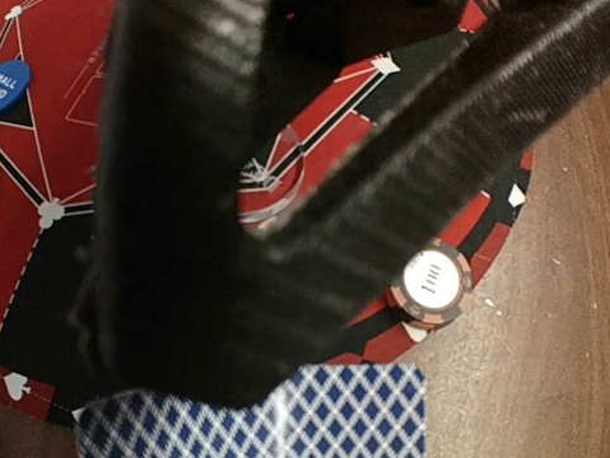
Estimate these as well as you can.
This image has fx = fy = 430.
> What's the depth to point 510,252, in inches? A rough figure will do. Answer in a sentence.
Point 510,252 sits 8 inches from the camera.
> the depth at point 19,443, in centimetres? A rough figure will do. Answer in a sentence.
Seen from the camera, point 19,443 lies at a depth of 15 centimetres.
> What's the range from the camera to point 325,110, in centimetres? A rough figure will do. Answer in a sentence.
Relative to the camera, point 325,110 sits at a depth of 23 centimetres.
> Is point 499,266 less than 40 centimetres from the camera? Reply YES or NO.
YES
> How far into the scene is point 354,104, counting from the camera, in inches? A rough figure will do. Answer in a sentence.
In camera coordinates, point 354,104 has a depth of 9 inches.
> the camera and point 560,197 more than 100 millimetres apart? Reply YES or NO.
YES
